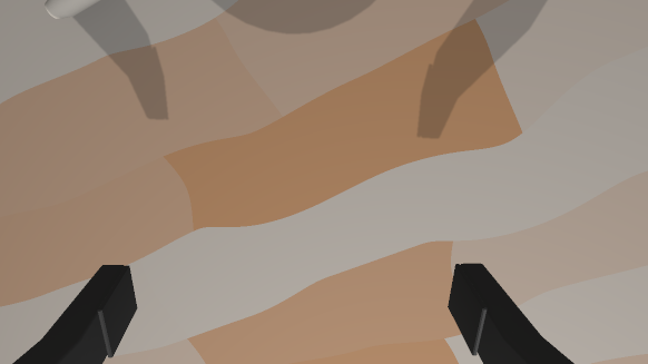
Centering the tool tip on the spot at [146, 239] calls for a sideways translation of 8.2 centimeters left.
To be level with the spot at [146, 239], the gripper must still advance 8.0 centimeters.
